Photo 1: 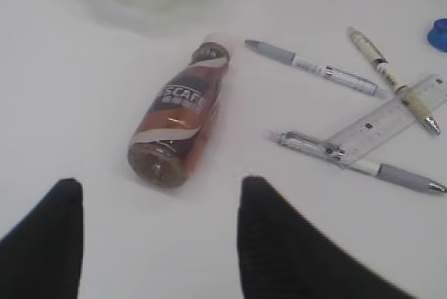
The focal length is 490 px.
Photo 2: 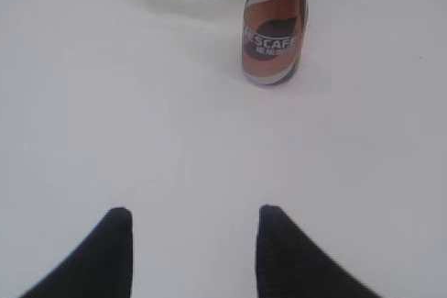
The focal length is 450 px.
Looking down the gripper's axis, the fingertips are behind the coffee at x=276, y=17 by 28.6 cm.
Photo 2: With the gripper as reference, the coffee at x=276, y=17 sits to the right.
